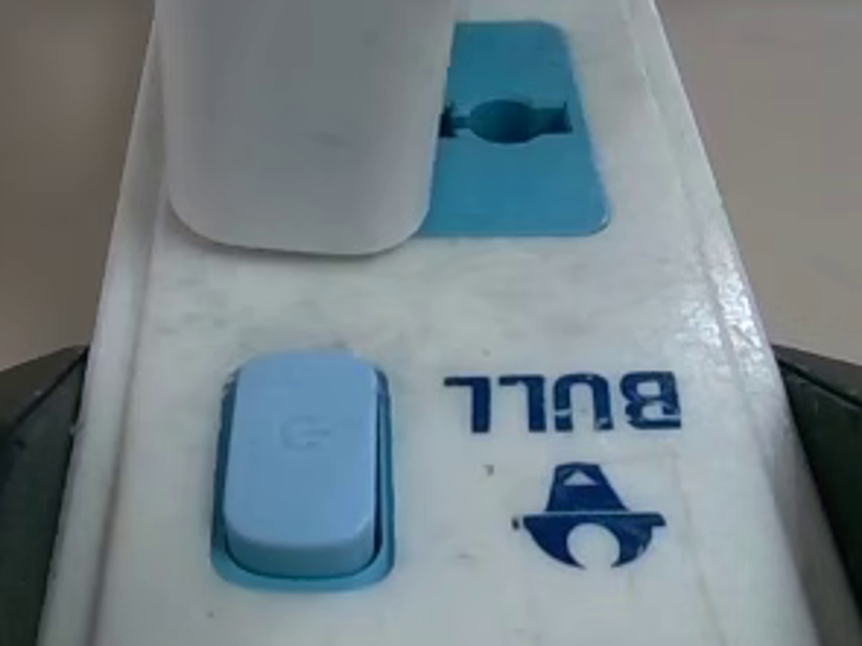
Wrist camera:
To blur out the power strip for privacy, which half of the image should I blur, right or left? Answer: right
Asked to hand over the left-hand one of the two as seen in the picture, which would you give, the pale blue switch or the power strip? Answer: the pale blue switch
